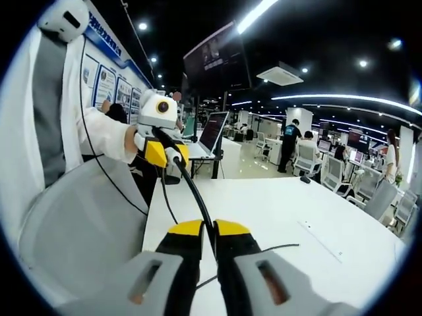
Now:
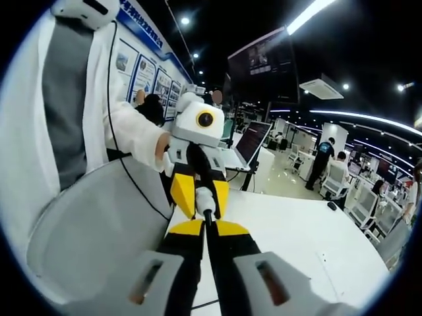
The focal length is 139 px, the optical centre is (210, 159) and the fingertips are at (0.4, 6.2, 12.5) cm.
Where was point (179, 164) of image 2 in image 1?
[148, 137]
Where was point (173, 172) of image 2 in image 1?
[145, 143]
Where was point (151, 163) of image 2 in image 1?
[122, 156]
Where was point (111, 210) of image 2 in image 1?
[92, 205]
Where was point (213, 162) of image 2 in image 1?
[173, 136]
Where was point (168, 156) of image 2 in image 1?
[139, 134]
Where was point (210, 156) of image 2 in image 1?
[169, 134]
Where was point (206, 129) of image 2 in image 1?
[164, 114]
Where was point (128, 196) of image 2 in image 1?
[106, 191]
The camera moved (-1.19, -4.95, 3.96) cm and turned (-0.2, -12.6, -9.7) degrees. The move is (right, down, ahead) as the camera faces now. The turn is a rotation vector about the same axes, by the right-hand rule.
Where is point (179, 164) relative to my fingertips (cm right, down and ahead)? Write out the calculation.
Same point in image 1: (148, 137)
Lens distortion: small
Corrected for the turn = (148, 137) rotated by (0.2, 12.6, 9.7) degrees = (186, 131)
Parallax in y = 131 − 164 = -33 px
Pixels from centre = 131 − 159 = -28 px
Depth = (focal length × move down − pixels from centre × move ahead) / parallax = (139 × (-4.95) − (-28) × 3.96) / (-33) = (-688.05 − (-110.88)) / (-33) = -577.17 / (-33) = 17.5 cm
Right of the camera = (x − centre x) × depth / focal length = (179 − 210) × 17.5 / 139 = -3.9 cm
Down from the camera = (y − centre y) × depth / focal length = (164 − 159) × 17.5 / 139 = 0.6 cm
From the fingertips = (right, down, depth) − fingertips = (-3.9, 0.6, 17.5) − (0.4, 6.2, 12.5) = (-4.3, -5.6, 5.0) cm
Would the fingertips close on that exact spot? no
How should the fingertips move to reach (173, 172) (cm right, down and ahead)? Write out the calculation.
Same point in image 1: (145, 143)
Lens distortion: small
Corrected for the turn = (145, 143) rotated by (0.2, 12.6, 9.7) degrees = (182, 136)
Parallax in y = 136 − 172 = -36 px
Pixels from centre = 136 − 159 = -23 px
Depth = (focal length × move down − pixels from centre × move ahead) / parallax = (139 × (-4.95) − (-23) × 3.96) / (-36) = (-688.05 − (-91.08)) / (-36) = -596.97 / (-36) = 16.6 cm
Right of the camera = (x − centre x) × depth / focal length = (173 − 210) × 16.6 / 139 = -4.4 cm
Down from the camera = (y − centre y) × depth / focal length = (172 − 159) × 16.6 / 139 = 1.6 cm
From the fingertips = (right, down, depth) − fingertips = (-4.4, 1.6, 16.6) − (0.4, 6.2, 12.5) = (-4.8, -4.6, 4.1) cm
Would the fingertips close on that exact spot? no
